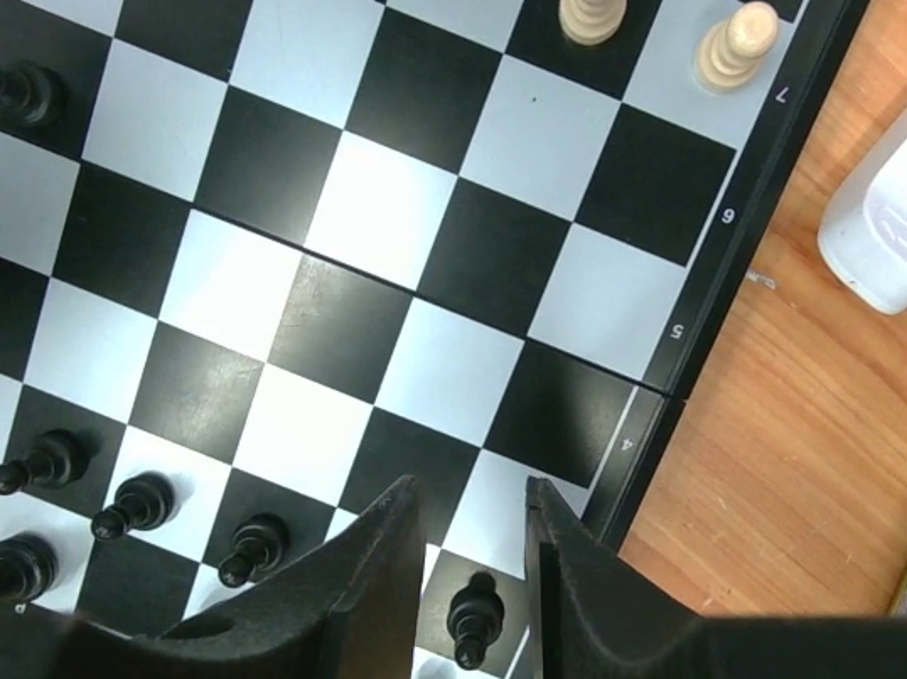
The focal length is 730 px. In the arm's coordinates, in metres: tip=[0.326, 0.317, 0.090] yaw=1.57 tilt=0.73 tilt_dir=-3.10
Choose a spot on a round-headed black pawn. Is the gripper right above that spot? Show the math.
Round-headed black pawn: at (476, 605)
Going straight down, the gripper lands at: (487, 447)
Offset right in the picture ~ -0.003 m
Offset up in the picture ~ -0.044 m
Picture right, in the arm's axes = (cos(yaw), sin(yaw)) = (cos(1.57), sin(1.57)) = (0.001, 1.000)
Picture up, in the arm's axes = (-sin(yaw), cos(yaw)) = (-1.000, 0.001)
Move = offset right * picture right + offset up * picture up = -0.003 * (0.001, 1.000) + (-0.044) * (-1.000, 0.001) = (0.044, -0.003) m
Target = tip + move = (0.326, 0.317) + (0.044, -0.003) = (0.370, 0.314) m
Distance to move = sqrt(0.044**2 + (-0.003)**2) = 0.044 m
Lined up (within 0.02 m)? 0.044 >= 0.02, so no
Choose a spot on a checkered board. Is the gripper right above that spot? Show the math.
Checkered board: at (348, 261)
Going straight down, the gripper lands at: (487, 447)
Offset right in the picture ~ -0.036 m
Offset up in the picture ~ 0.050 m
Picture right, in the arm's axes = (cos(yaw), sin(yaw)) = (cos(1.57), sin(1.57)) = (0.001, 1.000)
Picture up, in the arm's axes = (-sin(yaw), cos(yaw)) = (-1.000, 0.001)
Move = offset right * picture right + offset up * picture up = -0.036 * (0.001, 1.000) + 0.050 * (-1.000, 0.001) = (-0.050, -0.036) m
Target = tip + move = (0.326, 0.317) + (-0.050, -0.036) = (0.276, 0.281) m
Distance to move = sqrt((-0.050)**2 + (-0.036)**2) = 0.062 m
Lined up (within 0.02 m)? 0.062 >= 0.02, so no
